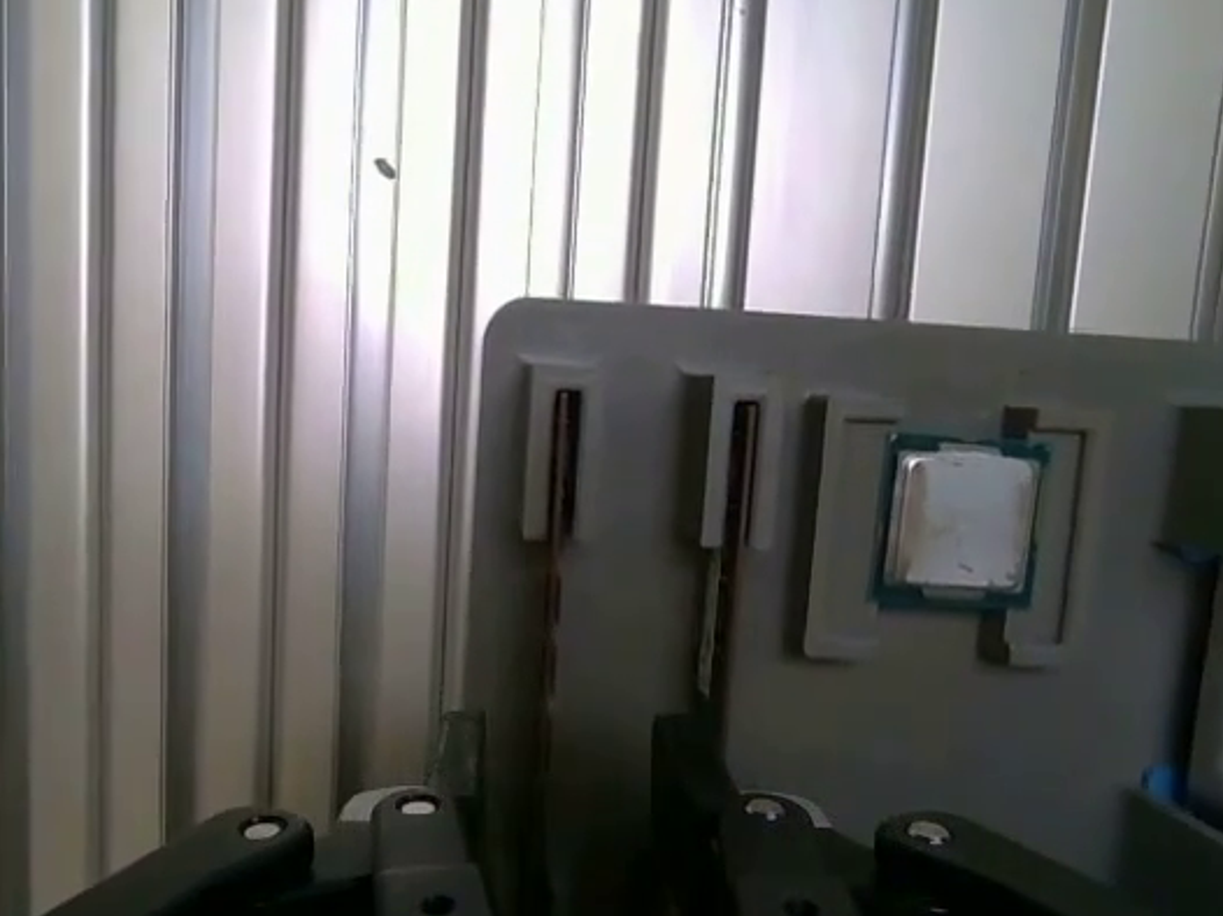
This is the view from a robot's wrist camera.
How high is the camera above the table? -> 21 cm.
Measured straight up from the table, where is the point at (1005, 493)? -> 2 cm.
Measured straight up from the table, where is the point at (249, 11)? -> 0 cm.
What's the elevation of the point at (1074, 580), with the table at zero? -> 2 cm.
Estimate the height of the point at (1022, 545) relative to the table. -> 2 cm.
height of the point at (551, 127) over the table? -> 0 cm.
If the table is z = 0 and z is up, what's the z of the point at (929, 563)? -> 2 cm.
